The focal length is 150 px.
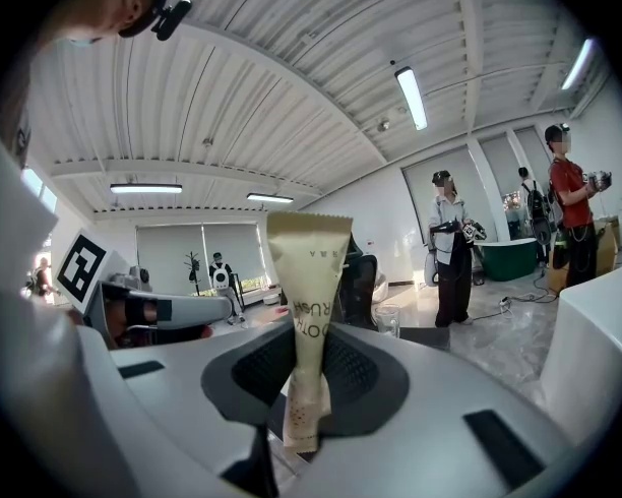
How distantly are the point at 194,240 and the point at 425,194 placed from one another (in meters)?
5.585

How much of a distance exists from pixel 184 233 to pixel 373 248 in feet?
15.636

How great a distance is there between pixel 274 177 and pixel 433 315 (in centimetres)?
363.7

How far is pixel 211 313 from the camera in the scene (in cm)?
13.3

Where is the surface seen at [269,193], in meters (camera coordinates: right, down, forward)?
(-1.059, -1.424, 3.755)

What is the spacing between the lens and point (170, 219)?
9.837ft

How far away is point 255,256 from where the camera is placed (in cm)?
457.4

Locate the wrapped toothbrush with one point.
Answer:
(308, 286)

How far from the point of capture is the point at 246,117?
1.444 metres

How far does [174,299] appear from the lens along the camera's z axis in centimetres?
10.9

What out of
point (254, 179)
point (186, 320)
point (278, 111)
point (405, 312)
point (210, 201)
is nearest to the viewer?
point (186, 320)

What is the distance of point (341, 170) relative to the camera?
328.8 cm

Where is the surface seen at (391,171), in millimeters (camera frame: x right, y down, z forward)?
(1805, -1744, 2988)

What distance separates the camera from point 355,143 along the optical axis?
238.7cm

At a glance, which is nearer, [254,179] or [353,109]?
[353,109]

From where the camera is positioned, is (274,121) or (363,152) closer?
(274,121)

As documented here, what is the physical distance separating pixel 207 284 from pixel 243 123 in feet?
12.305

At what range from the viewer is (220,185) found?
9.155 feet
